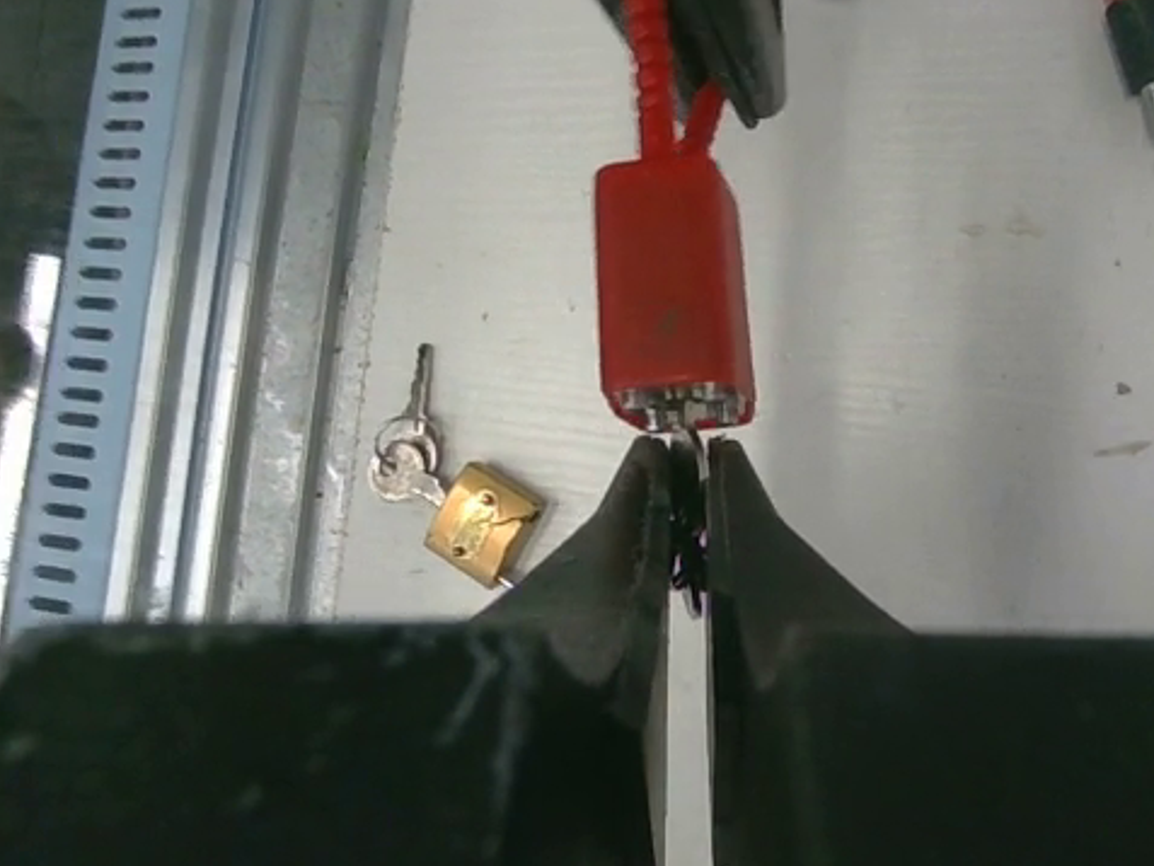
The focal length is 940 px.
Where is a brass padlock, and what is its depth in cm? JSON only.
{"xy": [489, 514], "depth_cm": 28.2}
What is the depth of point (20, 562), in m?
0.330
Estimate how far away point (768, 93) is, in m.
0.168
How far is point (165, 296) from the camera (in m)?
0.329
